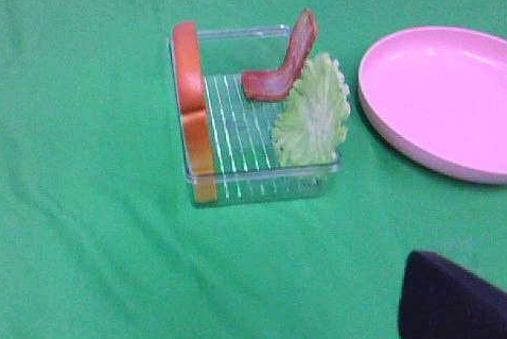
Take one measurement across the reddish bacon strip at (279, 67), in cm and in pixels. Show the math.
Actual size ≈ 9.8 cm
Edges: (250, 98), (317, 30)
Size in pixels = √((317 - 250)² + (98 - 30)²) = 95 px
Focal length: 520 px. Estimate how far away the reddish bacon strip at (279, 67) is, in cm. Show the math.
Depth = focal length × actual size / size in pixels = 520 × 9.8 / 95 = 53.6 cm
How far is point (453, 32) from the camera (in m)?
0.58
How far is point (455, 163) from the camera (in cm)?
45.8
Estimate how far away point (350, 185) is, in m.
0.48
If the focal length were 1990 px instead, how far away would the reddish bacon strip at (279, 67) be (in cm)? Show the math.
Depth = focal length × actual size / size in pixels = 1990 × 9.8 / 95 = 205.3 cm
